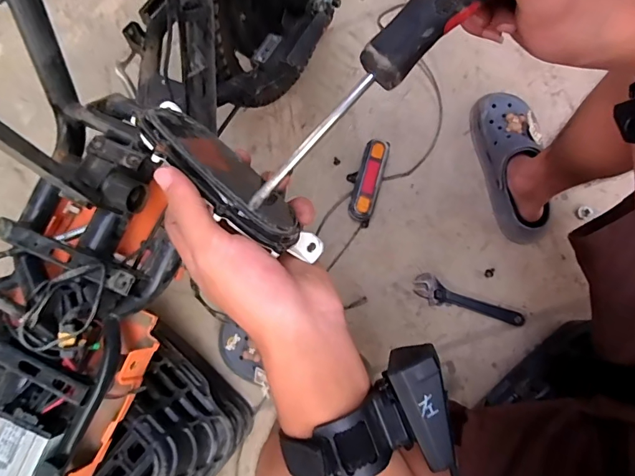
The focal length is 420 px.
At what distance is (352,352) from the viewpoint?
258 millimetres

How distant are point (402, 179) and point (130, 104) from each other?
44.8cm

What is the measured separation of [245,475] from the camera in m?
0.717

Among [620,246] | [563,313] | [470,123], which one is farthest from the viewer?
[470,123]

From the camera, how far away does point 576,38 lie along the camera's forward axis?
0.214 meters

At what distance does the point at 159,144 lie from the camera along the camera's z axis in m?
0.263

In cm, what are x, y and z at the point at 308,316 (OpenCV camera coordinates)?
(-0.5, 4.5, 24.5)

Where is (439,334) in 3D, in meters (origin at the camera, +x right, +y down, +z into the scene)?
(0.215, 0.168, 0.721)

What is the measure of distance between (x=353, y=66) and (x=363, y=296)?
1.502ft

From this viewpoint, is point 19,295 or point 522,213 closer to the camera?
point 19,295

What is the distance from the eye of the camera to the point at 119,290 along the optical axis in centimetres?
49.0

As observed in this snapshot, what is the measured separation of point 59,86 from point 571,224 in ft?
2.585

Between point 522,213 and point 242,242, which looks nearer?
point 242,242

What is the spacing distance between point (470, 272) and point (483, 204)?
0.126 metres

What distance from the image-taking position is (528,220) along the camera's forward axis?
2.263 feet

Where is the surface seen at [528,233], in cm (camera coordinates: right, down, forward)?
(37.5, -0.8, 71.6)

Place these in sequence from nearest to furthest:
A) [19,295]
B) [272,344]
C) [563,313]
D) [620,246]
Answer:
1. [272,344]
2. [620,246]
3. [19,295]
4. [563,313]

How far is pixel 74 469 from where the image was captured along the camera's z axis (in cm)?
51.0

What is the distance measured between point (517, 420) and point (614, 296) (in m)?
0.163

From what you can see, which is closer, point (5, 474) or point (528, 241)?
point (5, 474)

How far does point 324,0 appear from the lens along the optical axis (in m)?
0.629

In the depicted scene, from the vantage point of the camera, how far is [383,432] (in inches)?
9.59

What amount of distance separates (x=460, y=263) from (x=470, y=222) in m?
0.078
